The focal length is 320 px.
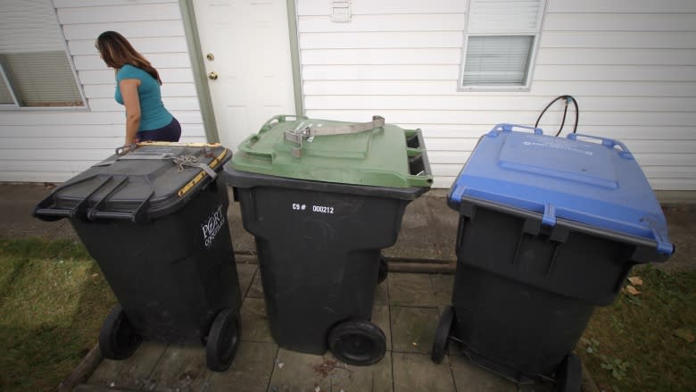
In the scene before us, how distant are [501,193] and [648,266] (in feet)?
8.09

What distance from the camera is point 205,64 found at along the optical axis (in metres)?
3.85

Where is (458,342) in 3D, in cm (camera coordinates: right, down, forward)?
(74, 98, 216)

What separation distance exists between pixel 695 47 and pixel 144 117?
556 cm

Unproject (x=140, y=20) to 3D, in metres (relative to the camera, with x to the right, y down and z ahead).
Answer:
(-2.30, -1.94, 3.58)

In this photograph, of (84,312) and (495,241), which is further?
(84,312)

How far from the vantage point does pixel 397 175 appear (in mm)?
1520

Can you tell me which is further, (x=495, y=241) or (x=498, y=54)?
(x=498, y=54)

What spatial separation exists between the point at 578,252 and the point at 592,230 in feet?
0.55

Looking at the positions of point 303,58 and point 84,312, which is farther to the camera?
point 303,58

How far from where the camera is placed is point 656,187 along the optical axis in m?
4.14

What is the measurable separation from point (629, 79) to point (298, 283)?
4.23 metres

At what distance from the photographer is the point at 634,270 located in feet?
9.39

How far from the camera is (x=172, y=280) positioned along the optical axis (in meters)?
1.81

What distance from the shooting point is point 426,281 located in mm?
2721

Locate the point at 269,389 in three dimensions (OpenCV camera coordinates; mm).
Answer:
(-472, 1158, 1935)

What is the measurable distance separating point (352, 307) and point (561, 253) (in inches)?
45.0

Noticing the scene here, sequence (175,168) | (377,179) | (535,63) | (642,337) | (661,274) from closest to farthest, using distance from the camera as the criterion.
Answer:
(377,179)
(175,168)
(642,337)
(661,274)
(535,63)

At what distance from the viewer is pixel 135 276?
1.79 meters

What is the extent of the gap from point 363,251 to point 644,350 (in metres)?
2.12

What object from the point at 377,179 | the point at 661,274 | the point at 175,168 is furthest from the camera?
the point at 661,274

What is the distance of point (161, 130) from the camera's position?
283cm

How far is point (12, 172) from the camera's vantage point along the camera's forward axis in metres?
4.55
